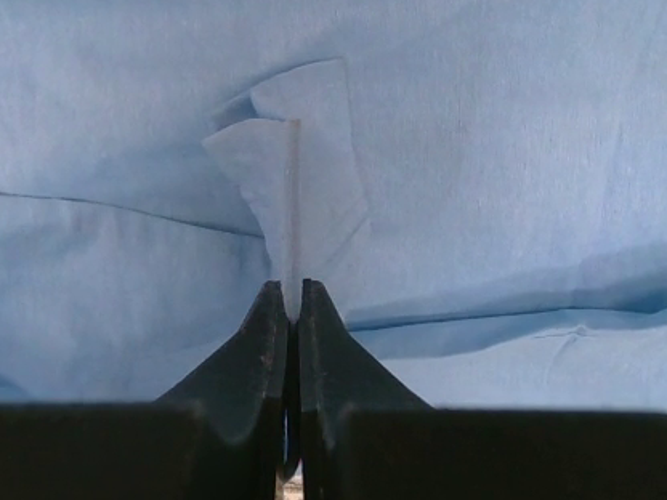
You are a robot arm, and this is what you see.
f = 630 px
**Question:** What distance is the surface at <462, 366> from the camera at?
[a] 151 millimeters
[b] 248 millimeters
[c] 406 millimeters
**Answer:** b

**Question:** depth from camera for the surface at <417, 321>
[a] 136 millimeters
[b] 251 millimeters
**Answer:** b

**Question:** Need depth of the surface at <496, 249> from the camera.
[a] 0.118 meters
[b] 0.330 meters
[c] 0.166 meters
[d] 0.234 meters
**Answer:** d

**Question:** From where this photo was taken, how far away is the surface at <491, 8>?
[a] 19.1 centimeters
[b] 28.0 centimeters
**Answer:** a

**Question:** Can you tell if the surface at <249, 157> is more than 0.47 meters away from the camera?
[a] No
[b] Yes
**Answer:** a

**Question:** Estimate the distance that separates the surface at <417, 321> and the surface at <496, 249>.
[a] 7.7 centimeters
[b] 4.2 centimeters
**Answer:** b

